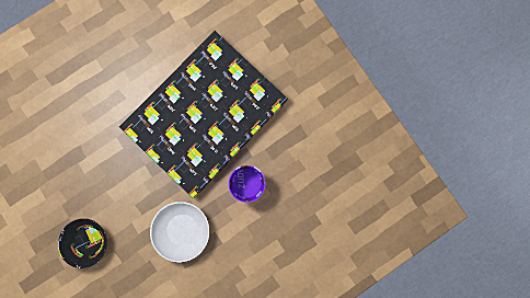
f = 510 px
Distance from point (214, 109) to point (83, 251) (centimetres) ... 33.0
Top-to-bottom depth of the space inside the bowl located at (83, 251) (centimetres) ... 2.9
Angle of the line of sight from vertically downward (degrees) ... 4
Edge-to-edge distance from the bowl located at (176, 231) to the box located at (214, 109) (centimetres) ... 1.0
